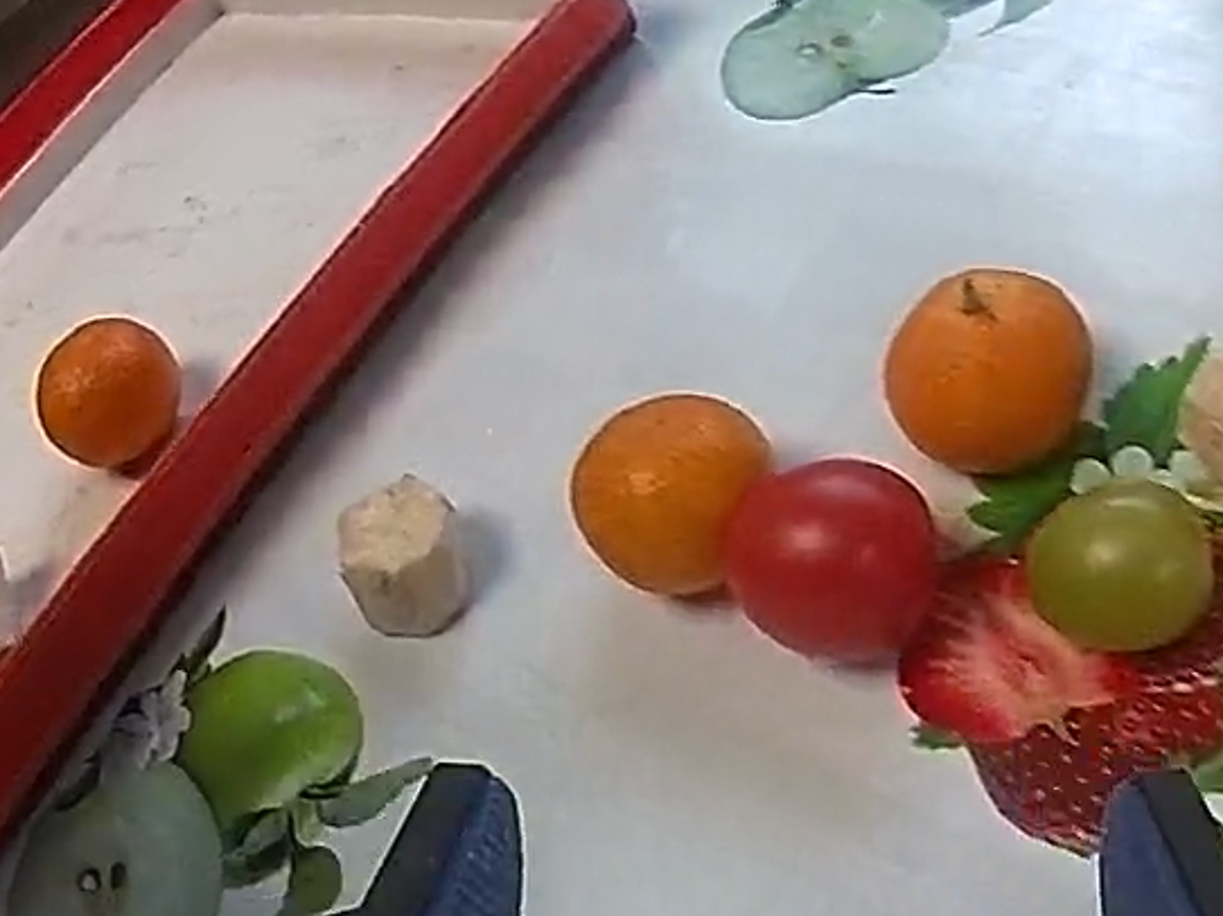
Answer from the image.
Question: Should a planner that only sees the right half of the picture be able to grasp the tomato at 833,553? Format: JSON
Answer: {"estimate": "yes"}

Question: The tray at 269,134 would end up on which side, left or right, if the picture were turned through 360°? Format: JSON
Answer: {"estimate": "left"}

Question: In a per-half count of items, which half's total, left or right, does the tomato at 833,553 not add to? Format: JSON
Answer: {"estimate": "left"}

